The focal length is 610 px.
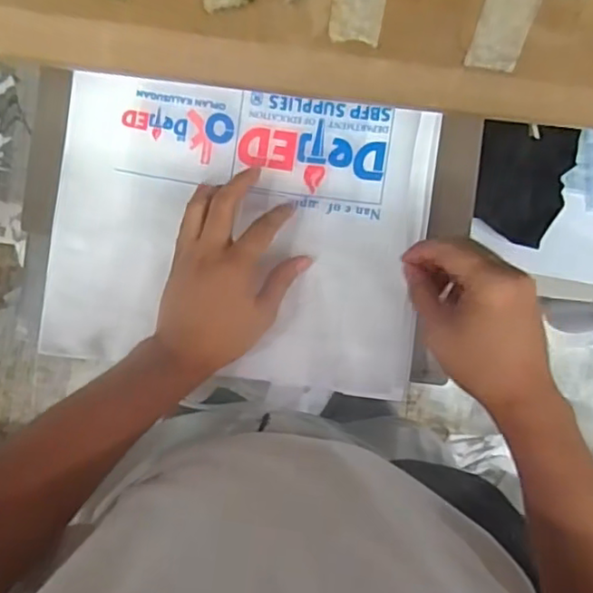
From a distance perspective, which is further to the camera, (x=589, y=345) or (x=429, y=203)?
(x=589, y=345)

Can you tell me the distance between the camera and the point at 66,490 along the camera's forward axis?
375 millimetres

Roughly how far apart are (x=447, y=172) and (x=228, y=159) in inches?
7.20

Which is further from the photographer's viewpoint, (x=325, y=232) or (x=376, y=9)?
(x=325, y=232)

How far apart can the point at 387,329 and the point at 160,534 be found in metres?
0.24

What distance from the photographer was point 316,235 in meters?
0.51

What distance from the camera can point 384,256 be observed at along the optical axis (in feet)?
1.62

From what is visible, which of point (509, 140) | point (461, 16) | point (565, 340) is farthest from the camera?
point (565, 340)

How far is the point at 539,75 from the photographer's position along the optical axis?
0.14 m

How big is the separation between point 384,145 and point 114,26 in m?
0.38

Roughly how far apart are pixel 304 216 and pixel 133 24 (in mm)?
368

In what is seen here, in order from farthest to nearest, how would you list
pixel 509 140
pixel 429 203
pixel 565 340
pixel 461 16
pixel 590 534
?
pixel 565 340, pixel 509 140, pixel 429 203, pixel 590 534, pixel 461 16

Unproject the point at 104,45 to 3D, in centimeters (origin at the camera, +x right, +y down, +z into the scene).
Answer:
(-4.6, -6.0, 14.7)

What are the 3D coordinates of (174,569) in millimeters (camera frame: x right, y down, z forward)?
(-58, 129, 290)

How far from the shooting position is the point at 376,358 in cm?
48.1

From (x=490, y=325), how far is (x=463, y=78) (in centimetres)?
27.5

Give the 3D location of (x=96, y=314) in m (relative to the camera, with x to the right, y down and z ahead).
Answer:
(-0.162, 0.014, 0.498)

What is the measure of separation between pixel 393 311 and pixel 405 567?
21.9 cm

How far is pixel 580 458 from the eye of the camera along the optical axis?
0.37 m

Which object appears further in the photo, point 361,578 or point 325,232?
point 325,232

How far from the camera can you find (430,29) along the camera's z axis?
0.446ft

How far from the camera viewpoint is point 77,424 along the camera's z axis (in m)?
0.39

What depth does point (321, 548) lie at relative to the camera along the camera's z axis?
0.997 feet
